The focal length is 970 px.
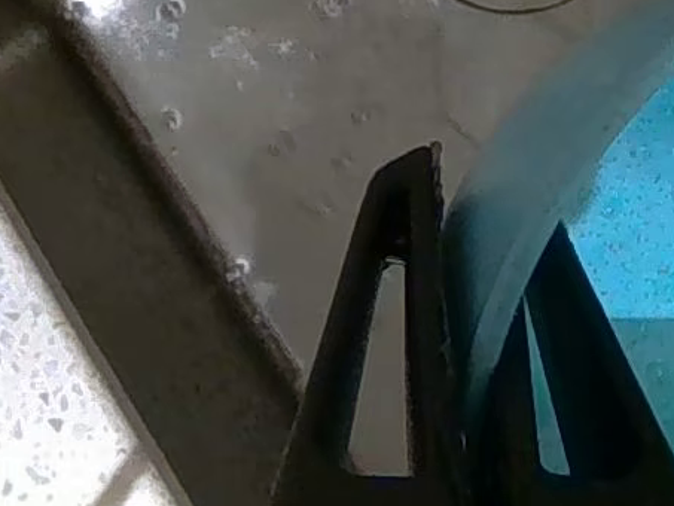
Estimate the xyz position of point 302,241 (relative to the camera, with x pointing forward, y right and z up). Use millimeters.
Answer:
(455, -16, 5)

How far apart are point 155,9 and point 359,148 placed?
126 mm

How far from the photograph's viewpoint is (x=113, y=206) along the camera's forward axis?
37.7cm

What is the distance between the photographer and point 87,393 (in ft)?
0.838

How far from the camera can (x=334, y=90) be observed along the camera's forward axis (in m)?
0.469

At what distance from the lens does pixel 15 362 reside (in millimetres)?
260

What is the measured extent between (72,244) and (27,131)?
60mm

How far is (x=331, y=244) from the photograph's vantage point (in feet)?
1.490

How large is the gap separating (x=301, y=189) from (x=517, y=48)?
12.5 cm

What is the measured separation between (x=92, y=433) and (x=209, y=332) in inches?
5.29

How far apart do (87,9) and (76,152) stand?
14.1 centimetres

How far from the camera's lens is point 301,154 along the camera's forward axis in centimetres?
46.4

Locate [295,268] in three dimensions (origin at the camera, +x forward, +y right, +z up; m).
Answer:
(0.453, -0.019, -0.007)

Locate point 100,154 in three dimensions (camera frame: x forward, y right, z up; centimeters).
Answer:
(41.0, -10.0, 4.2)

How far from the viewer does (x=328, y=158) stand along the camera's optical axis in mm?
463

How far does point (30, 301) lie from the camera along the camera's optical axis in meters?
0.264

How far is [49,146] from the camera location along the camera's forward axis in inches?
13.55
